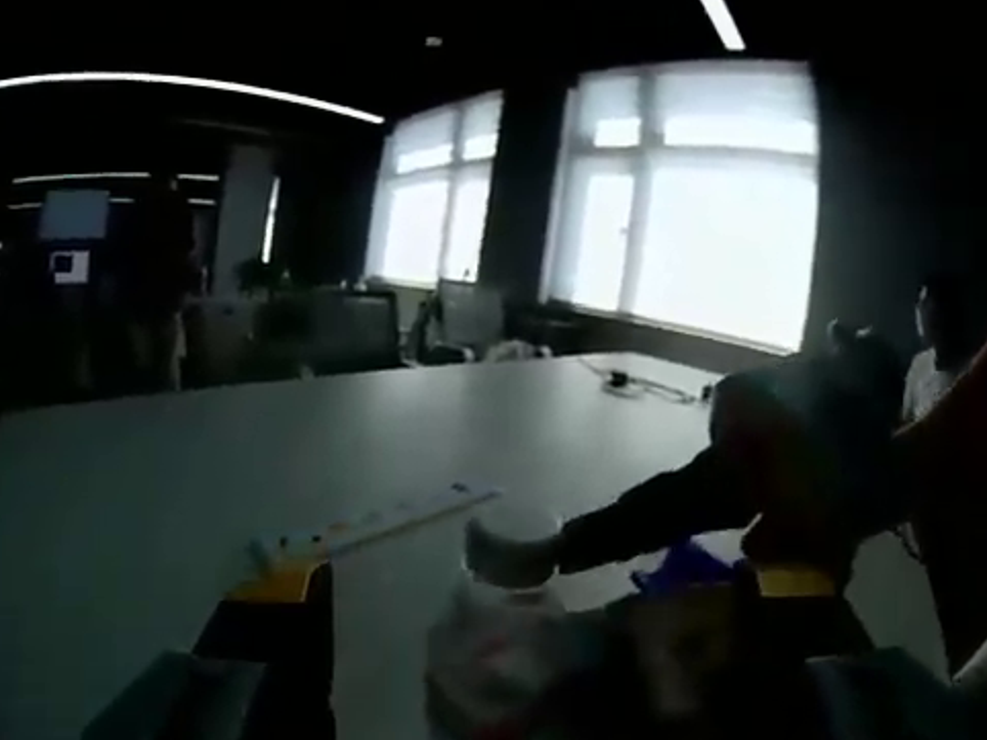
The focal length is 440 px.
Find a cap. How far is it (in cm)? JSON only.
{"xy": [510, 546], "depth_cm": 12.7}
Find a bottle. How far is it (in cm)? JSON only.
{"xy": [498, 638], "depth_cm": 13.0}
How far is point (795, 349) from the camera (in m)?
1.994
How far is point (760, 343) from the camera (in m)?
2.117
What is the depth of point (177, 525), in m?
0.316
